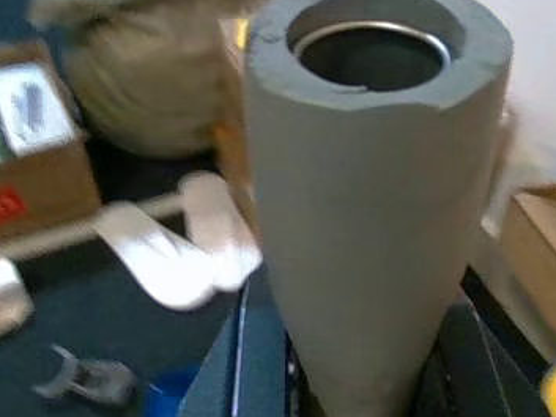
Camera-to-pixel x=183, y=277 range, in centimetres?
roughly 102.4 centimetres
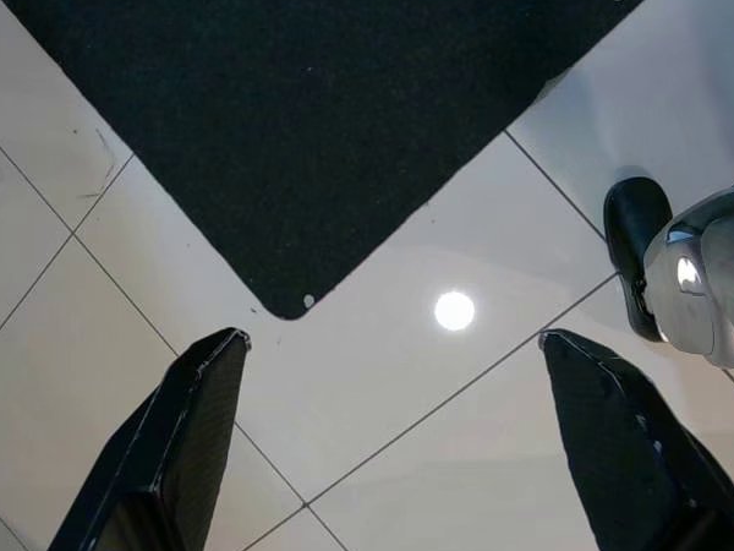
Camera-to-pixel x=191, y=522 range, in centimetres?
roughly 7.5 centimetres
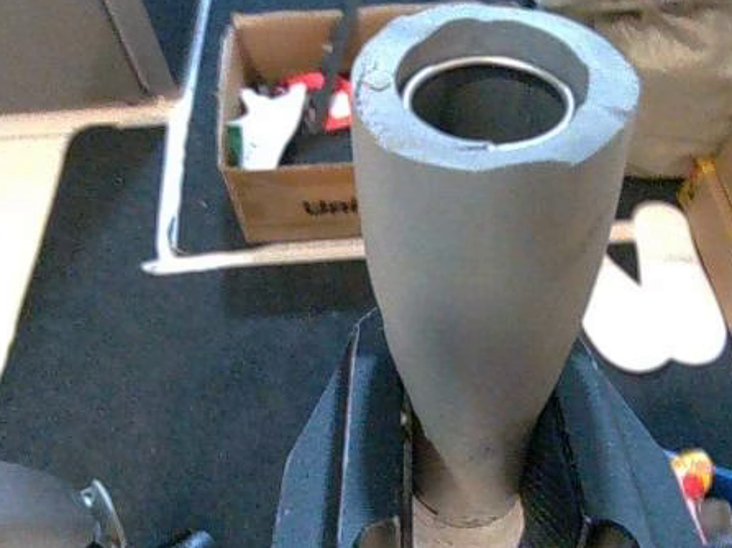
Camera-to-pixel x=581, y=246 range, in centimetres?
roughly 6.2 centimetres
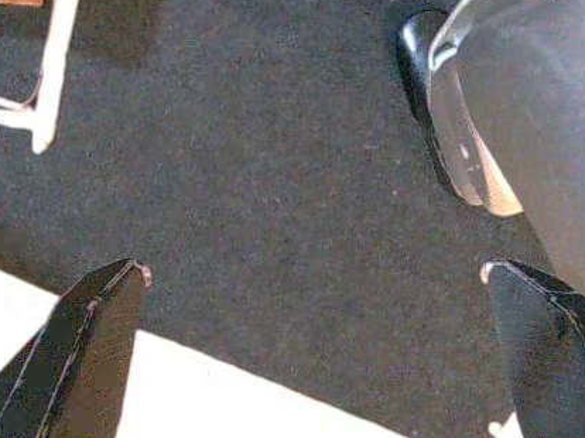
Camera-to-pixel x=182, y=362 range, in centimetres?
roughly 73.1 centimetres
